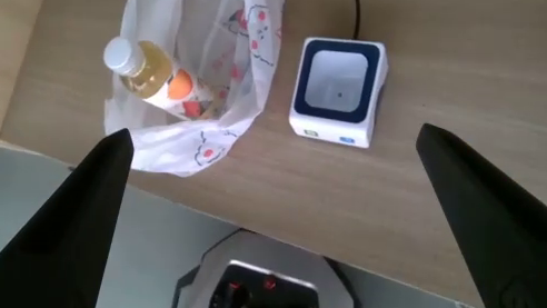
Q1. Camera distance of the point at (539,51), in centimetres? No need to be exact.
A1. 43 centimetres

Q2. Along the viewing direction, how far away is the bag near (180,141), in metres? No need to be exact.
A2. 0.46 metres

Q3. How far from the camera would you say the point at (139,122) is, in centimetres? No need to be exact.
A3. 51 centimetres

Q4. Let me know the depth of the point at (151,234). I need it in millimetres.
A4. 1345 millimetres

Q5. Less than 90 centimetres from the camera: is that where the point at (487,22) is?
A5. Yes

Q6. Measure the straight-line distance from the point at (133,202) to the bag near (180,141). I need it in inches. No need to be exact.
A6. 42 inches

